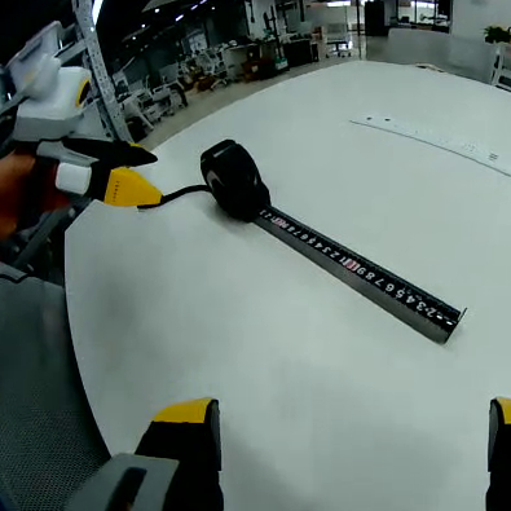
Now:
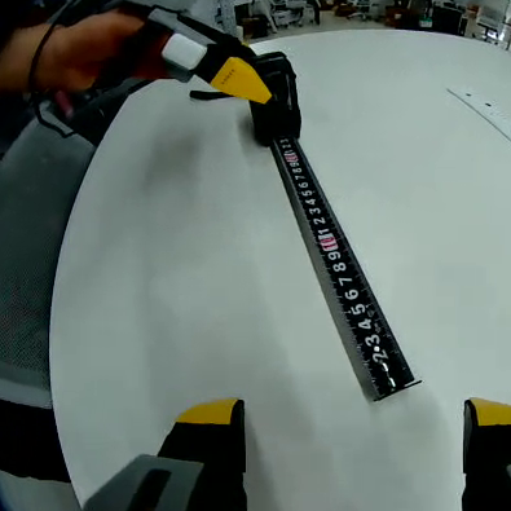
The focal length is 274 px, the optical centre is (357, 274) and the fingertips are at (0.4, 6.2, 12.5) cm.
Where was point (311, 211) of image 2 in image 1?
[324, 251]
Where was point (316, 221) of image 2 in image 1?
[333, 256]
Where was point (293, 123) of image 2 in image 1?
[262, 196]
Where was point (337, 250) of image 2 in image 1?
[360, 266]
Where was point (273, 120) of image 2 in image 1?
[244, 200]
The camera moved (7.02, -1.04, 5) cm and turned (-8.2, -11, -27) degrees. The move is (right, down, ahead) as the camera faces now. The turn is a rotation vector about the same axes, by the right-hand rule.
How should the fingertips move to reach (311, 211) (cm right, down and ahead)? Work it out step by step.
Same point in image 1: (324, 251)
Lens distortion: small
Corrected for the turn = (324, 251) rotated by (8.2, 11, 27) degrees = (398, 212)
Parallax in x = 398 − 311 = 87 px
Pixels from centre = 398 − 357 = 41 px
Depth = (focal length × move right − pixels from centre × move ahead) ÷ parallax = (274 × 7.02 − 41 × 5) ÷ 87 = (1923.48 − 205) ÷ 87 = 1718.48 ÷ 87 = 19.8 cm
Right of the camera ≈ -3.4 cm
Down from the camera ≈ -4.7 cm
Offset = (right, down, depth) − fingertips = (-3.4, -4.7, 19.8) − (0.4, 6.2, 12.5) = (-3.8, -10.9, 7.3) cm
Between the fingers? no
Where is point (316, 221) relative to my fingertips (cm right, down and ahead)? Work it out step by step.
Same point in image 1: (333, 256)
Lens distortion: small
Corrected for the turn = (333, 256) rotated by (8.2, 11, 27) degrees = (404, 220)
Parallax in x = 404 − 316 = 88 px
Pixels from centre = 404 − 357 = 47 px
Depth = (focal length × move right − pixels from centre × move ahead) ÷ parallax = (274 × 7.02 − 47 × 5) ÷ 88 = (1923.48 − 235) ÷ 88 = 1688.48 ÷ 88 = 19.2 cm
Right of the camera = (x − centre x) × depth ÷ focal length = (316 − 357) × 19.2 ÷ 274 = -2.9 cm
Down from the camera = (y − centre y) × depth ÷ focal length = (221 − 274) × 19.2 ÷ 274 = -3.7 cm
Offset = (right, down, depth) − fingertips = (-2.9, -3.7, 19.2) − (0.4, 6.2, 12.5) = (-3.3, -9.9, 6.7) cm
Between the fingers? no
